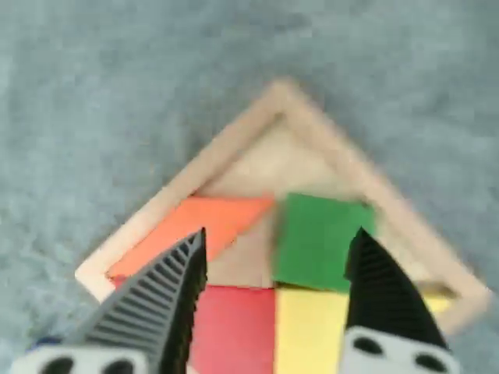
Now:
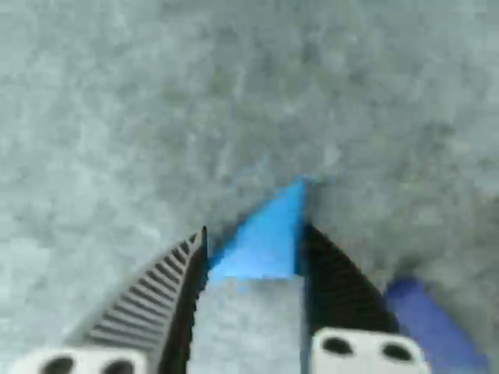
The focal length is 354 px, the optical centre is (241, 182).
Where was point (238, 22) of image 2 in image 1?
out of view
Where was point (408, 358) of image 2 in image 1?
on the gripper
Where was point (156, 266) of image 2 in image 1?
on the gripper
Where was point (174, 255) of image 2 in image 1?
on the gripper
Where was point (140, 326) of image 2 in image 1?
on the gripper
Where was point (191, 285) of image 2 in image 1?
on the gripper
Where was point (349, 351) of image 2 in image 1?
on the gripper
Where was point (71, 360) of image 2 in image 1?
on the gripper
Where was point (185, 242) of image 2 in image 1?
on the gripper
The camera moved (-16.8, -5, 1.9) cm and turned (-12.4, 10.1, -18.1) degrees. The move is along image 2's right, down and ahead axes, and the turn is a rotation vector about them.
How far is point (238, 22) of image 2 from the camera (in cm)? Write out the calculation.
In image 1: out of view, so can't triangulate
Estimated depth: about 9.3 cm
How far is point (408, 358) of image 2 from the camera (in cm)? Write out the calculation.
In image 1: it moves with the camera, so can't triangulate
Estimated depth: about 6.9 cm
